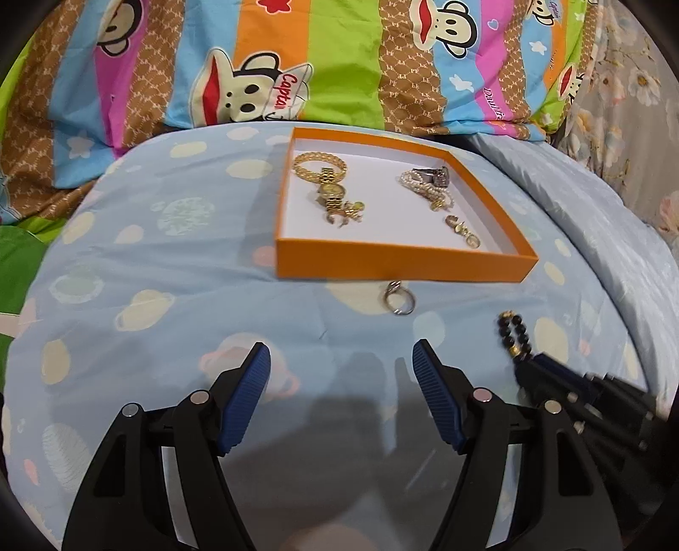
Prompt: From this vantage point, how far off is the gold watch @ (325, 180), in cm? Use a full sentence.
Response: In this image, the depth of the gold watch @ (325, 180) is roughly 23.6 centimetres.

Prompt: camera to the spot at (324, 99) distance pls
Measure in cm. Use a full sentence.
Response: Seen from the camera, the spot at (324, 99) lies at a depth of 38.8 centimetres.

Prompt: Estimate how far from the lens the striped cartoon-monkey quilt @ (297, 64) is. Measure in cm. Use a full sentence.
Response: The z-distance from the camera to the striped cartoon-monkey quilt @ (297, 64) is 34.4 centimetres.

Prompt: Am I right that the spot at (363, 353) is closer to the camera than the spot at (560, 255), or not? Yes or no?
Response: Yes.

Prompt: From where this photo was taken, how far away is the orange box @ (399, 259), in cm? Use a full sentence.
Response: Measured from the camera, the orange box @ (399, 259) is 15.8 centimetres away.

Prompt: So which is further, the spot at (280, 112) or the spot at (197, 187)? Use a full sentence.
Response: Given the spot at (280, 112) and the spot at (197, 187), the farther one from the lens is the spot at (280, 112).

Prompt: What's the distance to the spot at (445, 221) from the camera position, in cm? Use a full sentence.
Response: The spot at (445, 221) has a depth from the camera of 23.7 centimetres.

